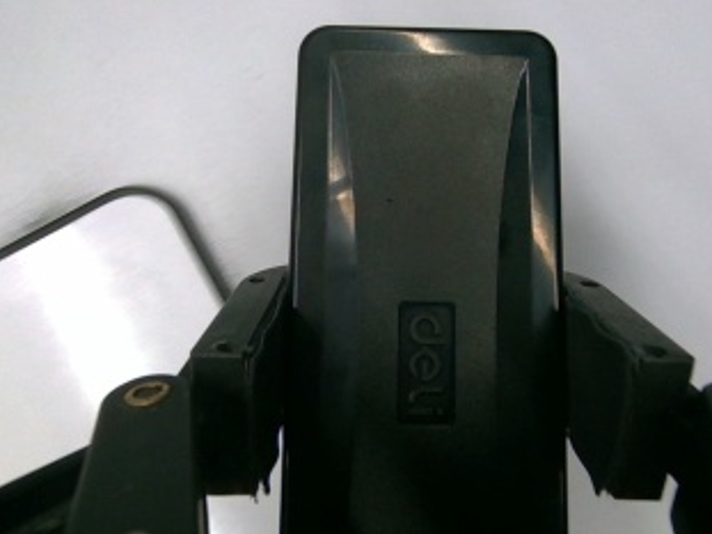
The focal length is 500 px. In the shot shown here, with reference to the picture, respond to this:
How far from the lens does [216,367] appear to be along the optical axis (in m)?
0.06

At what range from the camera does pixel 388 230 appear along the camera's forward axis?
7.7cm

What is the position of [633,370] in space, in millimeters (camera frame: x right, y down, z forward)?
(34, 13, 60)

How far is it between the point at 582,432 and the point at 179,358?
4.95 inches

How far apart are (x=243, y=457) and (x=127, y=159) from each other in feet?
0.48

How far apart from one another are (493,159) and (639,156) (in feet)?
0.42

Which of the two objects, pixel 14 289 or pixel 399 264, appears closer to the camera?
pixel 399 264

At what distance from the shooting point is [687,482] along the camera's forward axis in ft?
0.20

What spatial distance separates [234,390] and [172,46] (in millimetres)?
167

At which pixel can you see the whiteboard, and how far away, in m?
(21, 335), 0.162 m

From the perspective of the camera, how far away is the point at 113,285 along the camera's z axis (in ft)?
0.54

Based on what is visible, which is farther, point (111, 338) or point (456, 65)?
point (111, 338)

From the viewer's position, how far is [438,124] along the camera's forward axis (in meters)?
0.08

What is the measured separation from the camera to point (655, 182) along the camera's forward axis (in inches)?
6.84

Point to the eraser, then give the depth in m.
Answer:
[424,221], 0.077 m

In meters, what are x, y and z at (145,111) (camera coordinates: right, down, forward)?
(-0.076, -0.057, 0.182)

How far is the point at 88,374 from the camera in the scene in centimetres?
15.9

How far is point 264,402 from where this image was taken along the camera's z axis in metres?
0.07
